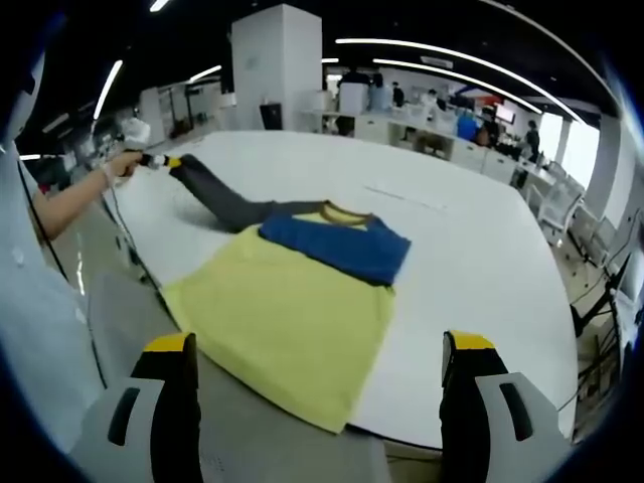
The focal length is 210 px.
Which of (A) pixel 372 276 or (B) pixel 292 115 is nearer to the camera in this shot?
(A) pixel 372 276

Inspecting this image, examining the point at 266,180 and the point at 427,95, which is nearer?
the point at 266,180

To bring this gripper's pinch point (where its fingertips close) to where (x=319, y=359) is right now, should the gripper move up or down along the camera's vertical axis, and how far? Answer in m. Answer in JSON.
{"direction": "down", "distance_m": 0.103}

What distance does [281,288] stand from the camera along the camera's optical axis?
34.9 centimetres

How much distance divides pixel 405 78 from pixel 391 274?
26.274 ft

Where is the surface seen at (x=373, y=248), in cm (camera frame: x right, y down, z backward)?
(11.1, 1.3, -41.6)

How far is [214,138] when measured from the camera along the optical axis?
1.39 meters

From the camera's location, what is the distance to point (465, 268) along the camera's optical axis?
1.230 feet

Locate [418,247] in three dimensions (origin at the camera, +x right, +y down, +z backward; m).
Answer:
(0.217, 0.012, -0.428)

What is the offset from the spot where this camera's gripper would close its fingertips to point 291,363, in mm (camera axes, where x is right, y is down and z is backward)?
(-47, 107, -122)

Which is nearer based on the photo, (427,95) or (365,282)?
(365,282)

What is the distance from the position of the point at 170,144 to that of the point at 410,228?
7.07 metres

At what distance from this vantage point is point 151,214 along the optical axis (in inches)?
21.72

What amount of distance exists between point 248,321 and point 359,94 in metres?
2.63

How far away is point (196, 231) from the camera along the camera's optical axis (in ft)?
1.56

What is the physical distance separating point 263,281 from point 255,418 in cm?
22.7

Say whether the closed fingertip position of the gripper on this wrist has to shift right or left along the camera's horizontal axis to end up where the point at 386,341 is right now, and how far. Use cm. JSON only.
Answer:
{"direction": "right", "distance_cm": 8.8}

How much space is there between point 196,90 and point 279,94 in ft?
16.24

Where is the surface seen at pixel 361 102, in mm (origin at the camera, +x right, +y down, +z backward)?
(518, -1667, -2117)

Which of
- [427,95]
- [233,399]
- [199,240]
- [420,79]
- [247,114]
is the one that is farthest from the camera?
[420,79]

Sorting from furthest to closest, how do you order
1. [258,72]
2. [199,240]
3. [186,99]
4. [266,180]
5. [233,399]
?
[186,99], [258,72], [266,180], [199,240], [233,399]

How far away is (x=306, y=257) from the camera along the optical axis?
40.3 centimetres

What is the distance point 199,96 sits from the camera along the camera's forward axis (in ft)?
16.00

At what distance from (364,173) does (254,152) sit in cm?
57.7

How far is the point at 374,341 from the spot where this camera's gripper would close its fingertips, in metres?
0.18

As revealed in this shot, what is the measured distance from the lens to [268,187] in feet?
2.10

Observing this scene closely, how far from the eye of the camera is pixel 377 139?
7.329 ft
